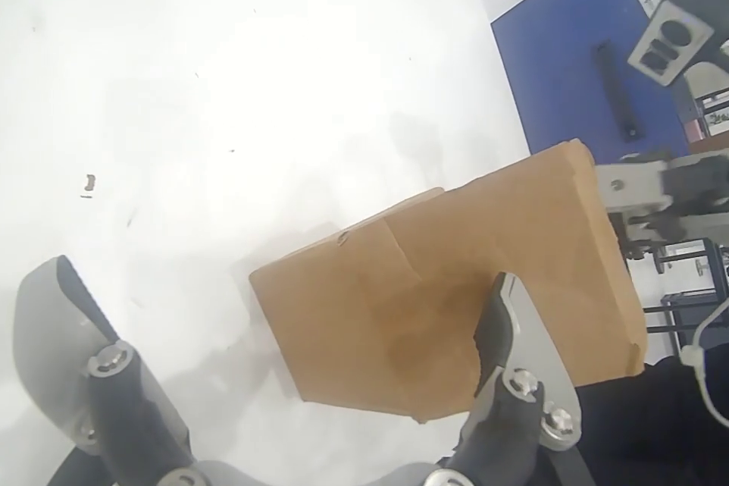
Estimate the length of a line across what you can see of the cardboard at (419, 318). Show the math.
True span ~ 15.5 cm
Edge pixels: (286, 363), (619, 252)
Span in pixels = sqrt((619 - 286)**2 + (363 - 252)**2) = 351 px
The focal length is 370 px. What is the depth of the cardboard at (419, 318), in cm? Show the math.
Depth = focal length * true span / span in pixels = 370 * 15.5 / 351 = 16.3 cm
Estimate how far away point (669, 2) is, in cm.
17.4
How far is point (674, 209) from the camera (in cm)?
17.1
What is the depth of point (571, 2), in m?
0.491
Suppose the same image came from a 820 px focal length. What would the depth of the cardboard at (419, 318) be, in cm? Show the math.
Depth = focal length * true span / span in pixels = 820 * 15.5 / 351 = 36.2 cm
